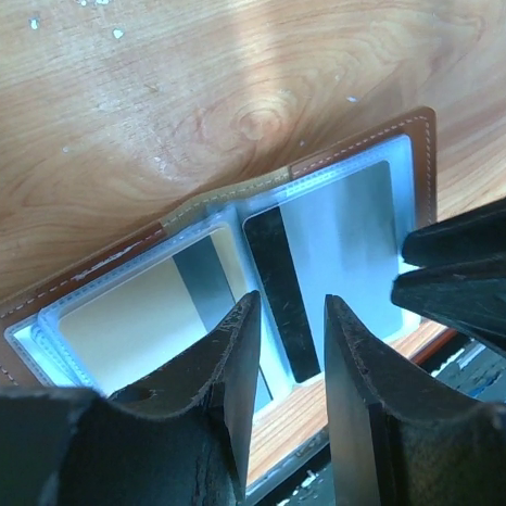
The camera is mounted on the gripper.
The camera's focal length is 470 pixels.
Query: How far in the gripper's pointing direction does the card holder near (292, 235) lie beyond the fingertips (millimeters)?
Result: To be level with the card holder, the gripper must still advance 25 millimeters.
